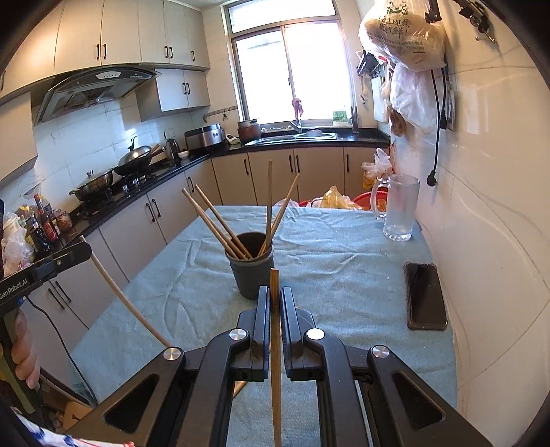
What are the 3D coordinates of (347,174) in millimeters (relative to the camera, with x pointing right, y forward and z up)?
(550, 1410, 457)

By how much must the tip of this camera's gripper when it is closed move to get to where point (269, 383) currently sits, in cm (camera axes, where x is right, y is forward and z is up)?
(-0.3, 11.1, -16.5)

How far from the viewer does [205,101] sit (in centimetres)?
181.3

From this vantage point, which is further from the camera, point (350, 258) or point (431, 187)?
point (431, 187)

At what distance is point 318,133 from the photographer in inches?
58.46

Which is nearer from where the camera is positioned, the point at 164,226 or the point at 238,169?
the point at 164,226

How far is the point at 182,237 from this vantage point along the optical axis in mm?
604

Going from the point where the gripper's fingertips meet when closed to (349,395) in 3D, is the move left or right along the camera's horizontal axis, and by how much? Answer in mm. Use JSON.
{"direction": "right", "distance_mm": 21}

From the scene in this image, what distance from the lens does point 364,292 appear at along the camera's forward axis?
351 millimetres

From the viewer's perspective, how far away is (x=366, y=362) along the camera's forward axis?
0.198ft

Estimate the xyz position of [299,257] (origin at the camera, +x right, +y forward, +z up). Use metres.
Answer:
(0.062, 0.462, -0.043)

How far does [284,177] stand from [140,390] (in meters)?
1.64

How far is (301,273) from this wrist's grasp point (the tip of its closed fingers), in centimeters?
29.8

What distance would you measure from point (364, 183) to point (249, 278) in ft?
3.77

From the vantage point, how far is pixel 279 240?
527 mm

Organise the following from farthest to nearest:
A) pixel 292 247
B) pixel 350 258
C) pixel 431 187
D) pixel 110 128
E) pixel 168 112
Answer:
1. pixel 168 112
2. pixel 110 128
3. pixel 431 187
4. pixel 292 247
5. pixel 350 258

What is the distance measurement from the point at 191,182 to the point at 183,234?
101.1cm

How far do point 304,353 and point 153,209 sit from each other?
4.412ft

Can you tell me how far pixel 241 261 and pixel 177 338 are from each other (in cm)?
18.5

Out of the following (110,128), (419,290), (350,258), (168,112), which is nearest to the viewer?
(419,290)

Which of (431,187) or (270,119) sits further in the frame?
(270,119)

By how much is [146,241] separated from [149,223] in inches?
4.45

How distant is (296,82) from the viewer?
5.356 feet

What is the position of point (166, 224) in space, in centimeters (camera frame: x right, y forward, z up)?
(-70.1, 128.5, 8.4)

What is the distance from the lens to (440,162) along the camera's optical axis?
0.48 meters

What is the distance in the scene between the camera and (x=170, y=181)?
1.28 metres

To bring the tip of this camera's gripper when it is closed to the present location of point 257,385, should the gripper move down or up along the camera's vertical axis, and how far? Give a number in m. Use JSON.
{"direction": "down", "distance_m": 0.168}
